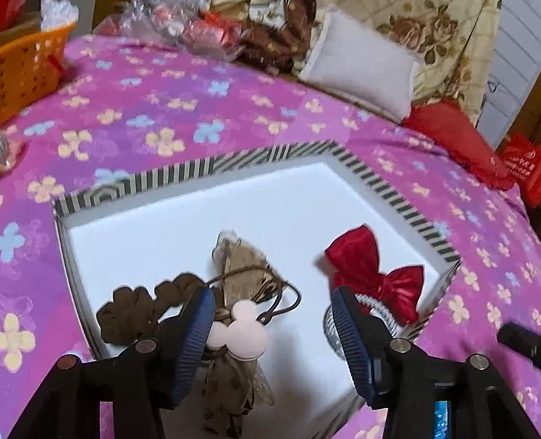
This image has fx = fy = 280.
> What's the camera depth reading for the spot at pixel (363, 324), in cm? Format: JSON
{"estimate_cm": 8.8}
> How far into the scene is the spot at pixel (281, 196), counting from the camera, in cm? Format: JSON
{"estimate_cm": 30.1}
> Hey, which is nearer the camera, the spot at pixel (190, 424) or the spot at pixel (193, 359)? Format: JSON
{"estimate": "spot at pixel (193, 359)"}
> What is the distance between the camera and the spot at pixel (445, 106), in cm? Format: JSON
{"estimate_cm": 81.1}
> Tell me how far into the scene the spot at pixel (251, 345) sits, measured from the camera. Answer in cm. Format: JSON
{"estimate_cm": 13.9}
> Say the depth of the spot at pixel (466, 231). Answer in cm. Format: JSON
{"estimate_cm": 39.9}
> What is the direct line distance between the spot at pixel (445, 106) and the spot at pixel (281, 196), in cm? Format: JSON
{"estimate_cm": 89.2}
